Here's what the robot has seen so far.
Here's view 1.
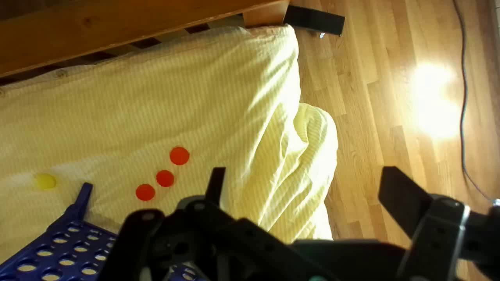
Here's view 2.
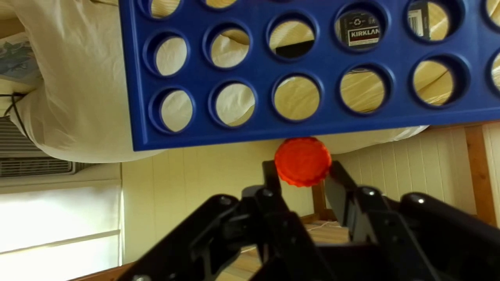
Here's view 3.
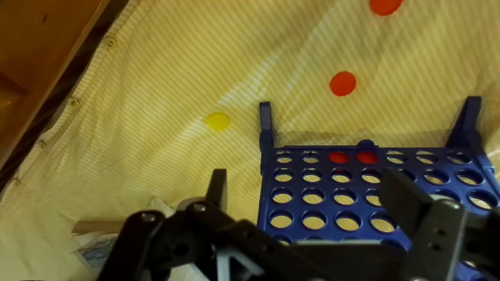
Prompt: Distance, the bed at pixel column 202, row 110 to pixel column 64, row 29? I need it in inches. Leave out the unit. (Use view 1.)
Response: 8.6

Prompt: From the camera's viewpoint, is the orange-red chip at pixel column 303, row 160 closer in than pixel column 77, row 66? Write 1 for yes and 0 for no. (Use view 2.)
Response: 1

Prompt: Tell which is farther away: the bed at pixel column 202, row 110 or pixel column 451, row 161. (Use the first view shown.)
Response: pixel column 451, row 161

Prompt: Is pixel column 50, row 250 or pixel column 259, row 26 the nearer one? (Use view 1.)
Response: pixel column 50, row 250

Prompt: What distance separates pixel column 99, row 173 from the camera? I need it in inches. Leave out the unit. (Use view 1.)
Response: 20.3

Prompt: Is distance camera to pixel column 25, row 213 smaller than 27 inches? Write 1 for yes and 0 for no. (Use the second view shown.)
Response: 0

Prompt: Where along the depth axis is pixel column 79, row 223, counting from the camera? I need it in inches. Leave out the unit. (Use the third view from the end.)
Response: 19.3

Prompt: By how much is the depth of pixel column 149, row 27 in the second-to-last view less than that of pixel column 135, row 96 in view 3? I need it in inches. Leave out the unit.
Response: 9.3

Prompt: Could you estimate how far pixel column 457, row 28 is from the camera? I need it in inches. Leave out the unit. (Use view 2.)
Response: 5.5

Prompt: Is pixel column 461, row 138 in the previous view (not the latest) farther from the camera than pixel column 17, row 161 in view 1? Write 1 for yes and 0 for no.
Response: 1

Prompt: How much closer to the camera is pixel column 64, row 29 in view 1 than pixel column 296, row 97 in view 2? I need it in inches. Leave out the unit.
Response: 29.5

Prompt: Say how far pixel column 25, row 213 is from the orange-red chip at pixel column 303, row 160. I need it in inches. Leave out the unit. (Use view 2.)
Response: 49.8

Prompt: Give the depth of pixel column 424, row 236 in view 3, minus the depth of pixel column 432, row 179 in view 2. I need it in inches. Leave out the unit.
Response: -57.7

